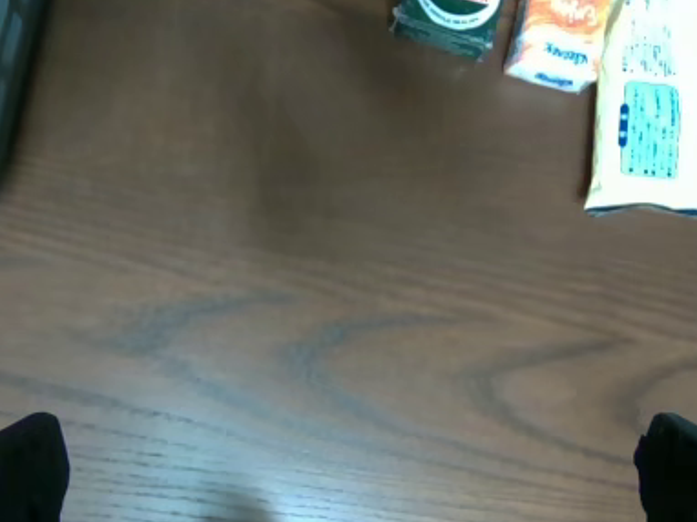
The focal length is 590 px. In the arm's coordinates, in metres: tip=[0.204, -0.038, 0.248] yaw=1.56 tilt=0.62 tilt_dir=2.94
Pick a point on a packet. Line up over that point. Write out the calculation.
Packet: at (690, 77)
Where the gripper would land: (285, 364)
Offset right in the picture ≈ 0.243 m
Offset up in the picture ≈ 0.176 m
Picture right, in the arm's axes = (cos(yaw), sin(yaw)) = (cos(1.56), sin(1.56)) = (0.011, 1.000)
Picture up, in the arm's axes = (-sin(yaw), cos(yaw)) = (-1.000, 0.011)
Move = offset right · picture right + offset up · picture up = 0.243 · (0.011, 1.000) + 0.176 · (-1.000, 0.011) = (-0.173, 0.245) m
New position = tip + move = (0.204, -0.038) + (-0.173, 0.245) = (0.031, 0.207) m
Distance to move = √((-0.173)² + 0.245²) = 0.300 m
Already lined up (within 0.02 m)? 0.300 ≥ 0.02, so no
